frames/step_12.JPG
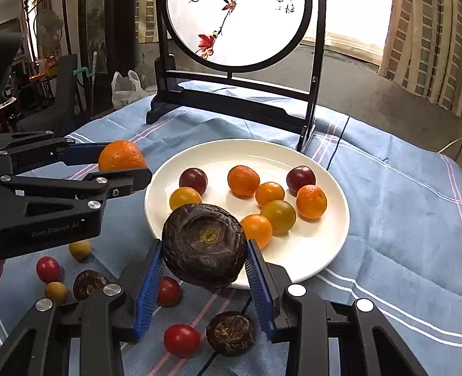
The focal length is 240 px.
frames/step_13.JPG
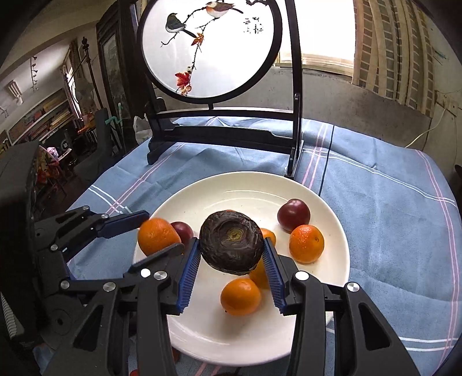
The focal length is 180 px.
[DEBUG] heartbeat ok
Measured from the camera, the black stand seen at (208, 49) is 0.233 meters away.
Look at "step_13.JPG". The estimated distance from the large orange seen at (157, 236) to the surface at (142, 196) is 0.200 meters.
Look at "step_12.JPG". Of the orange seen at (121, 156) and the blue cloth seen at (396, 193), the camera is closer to the orange.
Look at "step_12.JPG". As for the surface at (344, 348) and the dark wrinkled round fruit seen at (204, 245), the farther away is the dark wrinkled round fruit seen at (204, 245).
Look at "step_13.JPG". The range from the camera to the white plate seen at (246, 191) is 0.272 meters.
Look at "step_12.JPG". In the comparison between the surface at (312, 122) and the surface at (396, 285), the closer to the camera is the surface at (396, 285).
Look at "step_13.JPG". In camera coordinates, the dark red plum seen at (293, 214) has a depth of 0.202 meters.
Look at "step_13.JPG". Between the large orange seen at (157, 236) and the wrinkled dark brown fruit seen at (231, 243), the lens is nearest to the wrinkled dark brown fruit.
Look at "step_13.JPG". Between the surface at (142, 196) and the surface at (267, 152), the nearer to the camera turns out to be the surface at (142, 196).
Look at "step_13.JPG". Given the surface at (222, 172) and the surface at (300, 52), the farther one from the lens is the surface at (222, 172).
